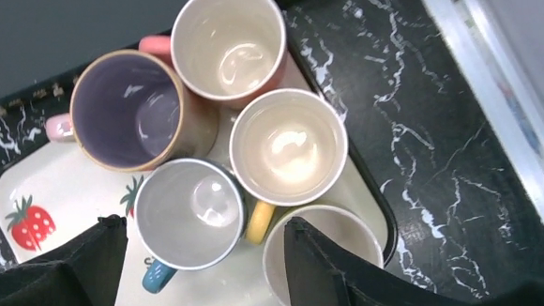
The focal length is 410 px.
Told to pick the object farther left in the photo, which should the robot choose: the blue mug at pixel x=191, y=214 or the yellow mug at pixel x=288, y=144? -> The blue mug
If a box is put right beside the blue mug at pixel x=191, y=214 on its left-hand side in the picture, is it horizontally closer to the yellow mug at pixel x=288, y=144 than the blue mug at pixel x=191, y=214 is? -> No
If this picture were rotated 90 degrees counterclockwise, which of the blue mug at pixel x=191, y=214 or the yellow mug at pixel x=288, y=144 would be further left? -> The yellow mug
